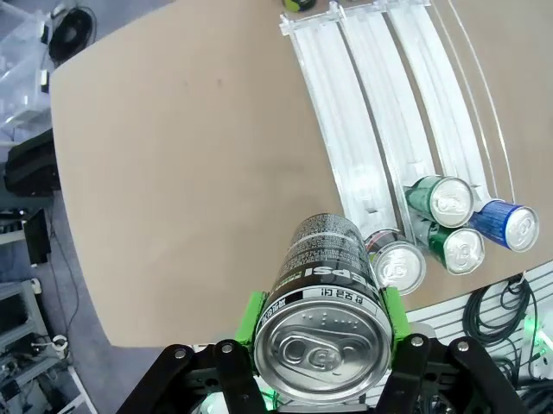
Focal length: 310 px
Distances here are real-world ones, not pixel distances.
measured distance pixel (317, 197) to pixel (461, 139): 23.3 cm
camera depth of pixel (176, 293): 49.8 cm
farther from viewpoint pixel (208, 283) vs pixel (461, 139): Pixel (208, 283)
proximity winner pixel (219, 208) vs pixel (426, 137): Pixel (426, 137)
